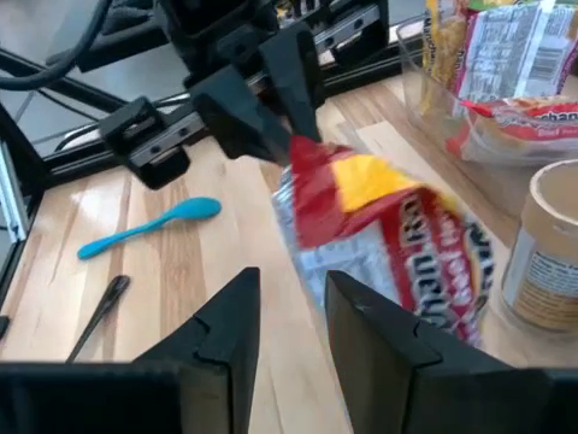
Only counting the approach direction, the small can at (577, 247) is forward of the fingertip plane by 9.4 centimeters.
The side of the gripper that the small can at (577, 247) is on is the right.
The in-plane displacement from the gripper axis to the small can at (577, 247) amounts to 16.1 centimeters to the right and 3.2 centimeters down.
